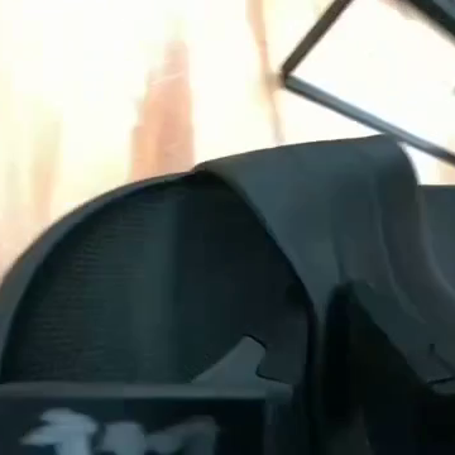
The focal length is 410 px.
<question>How far should you strafe to line up with the black slide at (x=197, y=264)?</question>
<answer>Left 1.4 inches.</answer>
<question>For the gripper to line up with the black slide at (x=197, y=264), what vertical move in the gripper frame is needed?</question>
<answer>Up 0.3 inches.</answer>
